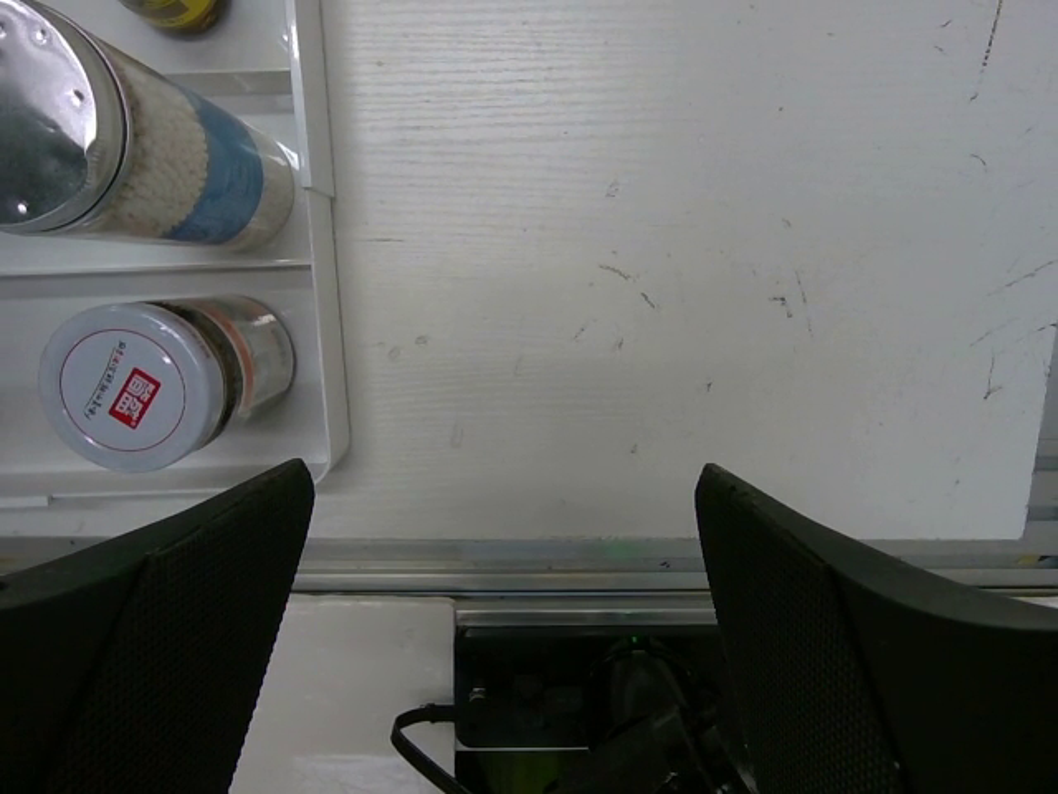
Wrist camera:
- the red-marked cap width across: 2.4 inches
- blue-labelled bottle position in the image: <157, 149>
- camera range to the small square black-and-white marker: Not in the image
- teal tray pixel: Not in frame
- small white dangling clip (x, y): Can't see any small white dangling clip
